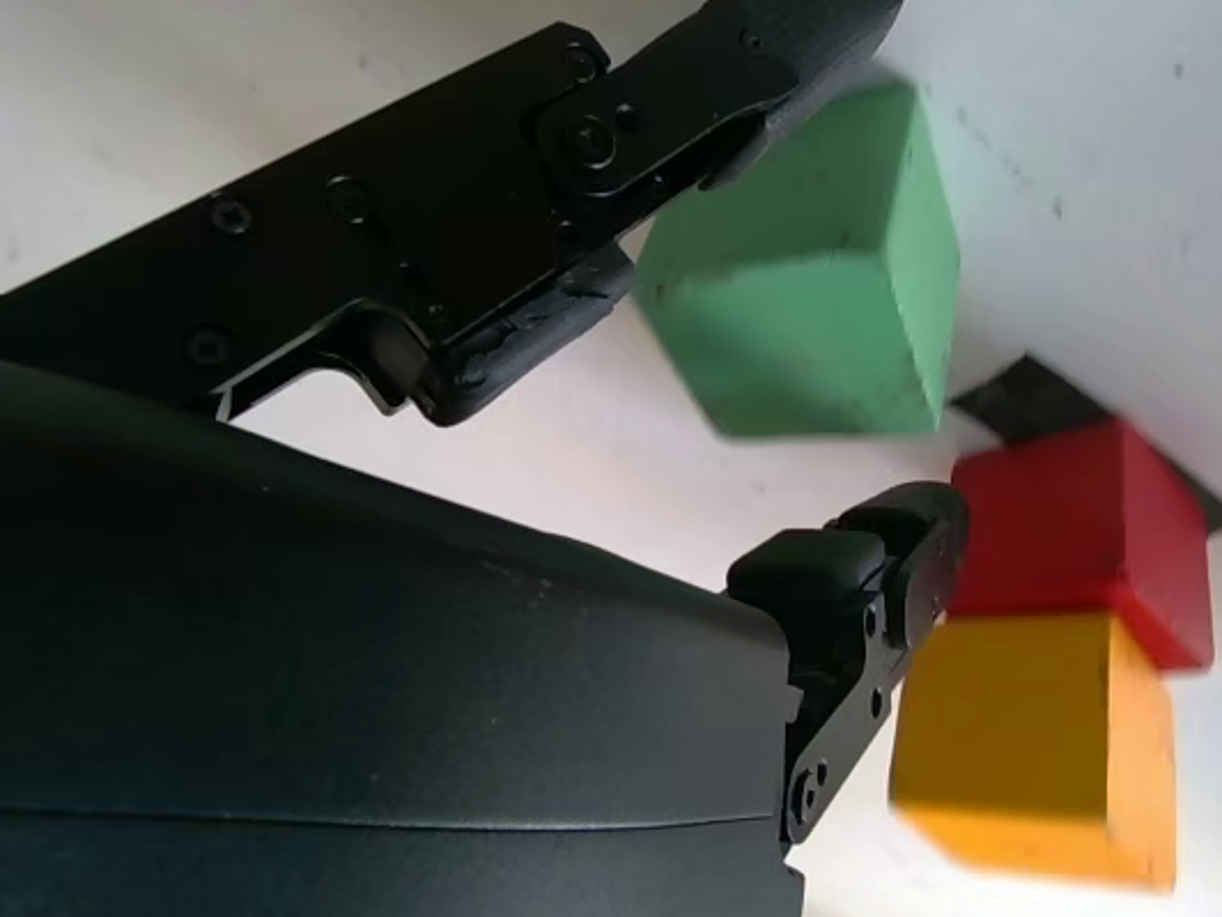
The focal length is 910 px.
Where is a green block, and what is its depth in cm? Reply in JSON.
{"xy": [798, 286], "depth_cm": 14.6}
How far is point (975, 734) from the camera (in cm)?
19.7
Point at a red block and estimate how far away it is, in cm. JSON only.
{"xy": [1085, 522], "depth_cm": 20.5}
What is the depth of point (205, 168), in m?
0.236
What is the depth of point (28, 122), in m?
0.239
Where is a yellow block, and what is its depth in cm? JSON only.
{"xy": [1032, 757], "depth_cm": 18.6}
